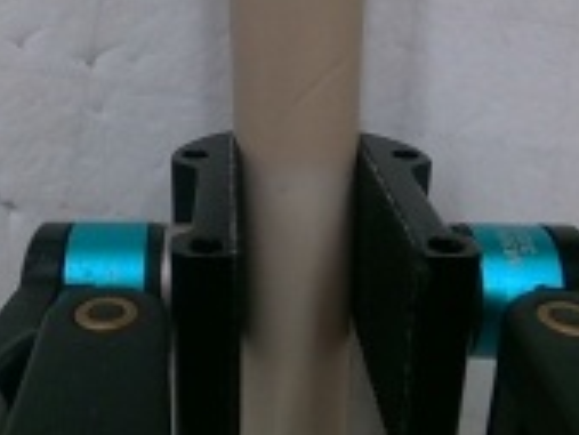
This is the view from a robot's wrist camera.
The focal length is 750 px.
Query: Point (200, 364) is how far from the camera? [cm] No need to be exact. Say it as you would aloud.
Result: seven centimetres
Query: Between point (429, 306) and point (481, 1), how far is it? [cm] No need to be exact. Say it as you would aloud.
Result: six centimetres
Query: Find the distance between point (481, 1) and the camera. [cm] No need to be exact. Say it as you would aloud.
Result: eleven centimetres
